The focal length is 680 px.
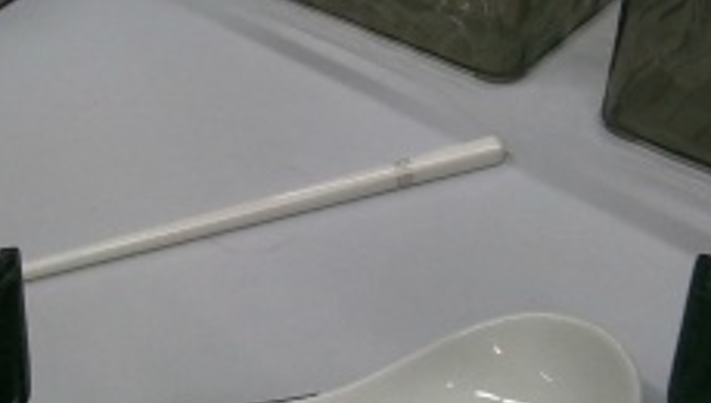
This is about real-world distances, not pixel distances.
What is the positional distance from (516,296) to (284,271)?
65mm

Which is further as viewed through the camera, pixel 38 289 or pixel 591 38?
pixel 591 38

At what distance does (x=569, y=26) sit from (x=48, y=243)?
7.88 inches

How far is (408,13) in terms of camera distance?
10.12 inches

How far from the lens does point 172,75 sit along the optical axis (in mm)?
276

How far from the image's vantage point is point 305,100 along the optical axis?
0.25 m

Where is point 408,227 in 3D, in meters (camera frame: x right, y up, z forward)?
(0.015, -0.008, 0.202)

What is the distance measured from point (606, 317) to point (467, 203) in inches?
2.06

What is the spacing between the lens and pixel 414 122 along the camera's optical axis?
0.23 meters

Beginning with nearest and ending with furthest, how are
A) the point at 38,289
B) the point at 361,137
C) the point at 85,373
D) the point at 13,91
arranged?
the point at 85,373 → the point at 38,289 → the point at 361,137 → the point at 13,91

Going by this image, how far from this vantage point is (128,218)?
220mm

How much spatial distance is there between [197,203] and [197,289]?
0.121 ft

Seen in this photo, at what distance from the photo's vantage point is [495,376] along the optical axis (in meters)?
0.15

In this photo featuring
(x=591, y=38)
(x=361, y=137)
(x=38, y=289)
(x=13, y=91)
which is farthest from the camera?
(x=13, y=91)

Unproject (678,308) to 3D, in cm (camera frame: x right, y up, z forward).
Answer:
(7.8, -2.6, 17.2)

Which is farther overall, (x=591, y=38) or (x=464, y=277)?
(x=591, y=38)

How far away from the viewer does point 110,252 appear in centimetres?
20.9

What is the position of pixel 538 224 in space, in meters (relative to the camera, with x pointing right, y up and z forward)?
(0.051, -0.007, 0.197)

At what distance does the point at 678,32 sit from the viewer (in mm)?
194

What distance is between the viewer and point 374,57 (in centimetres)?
26.5

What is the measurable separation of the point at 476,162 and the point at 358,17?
0.323 ft

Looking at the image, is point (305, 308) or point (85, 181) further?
point (85, 181)

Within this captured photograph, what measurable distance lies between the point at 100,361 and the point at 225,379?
0.125ft
